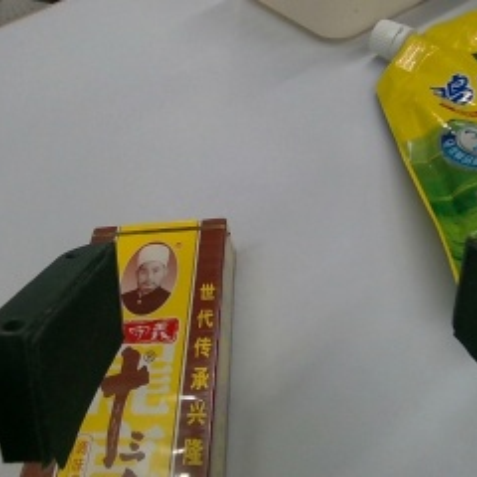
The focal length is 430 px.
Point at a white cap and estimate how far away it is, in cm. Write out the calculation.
Position in the image: (390, 34)
Edges: (374, 26), (400, 45)
Size in the image = √((400 − 374)² + (45 − 26)²) = 32 px
Physical size ≈ 1.9 cm
Distance from the camera = focal length × physical size ÷ size in the image = 430 × 1.9 ÷ 32 = 25.5 cm
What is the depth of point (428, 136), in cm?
19.7
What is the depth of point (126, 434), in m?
0.133
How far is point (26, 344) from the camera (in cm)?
6.3
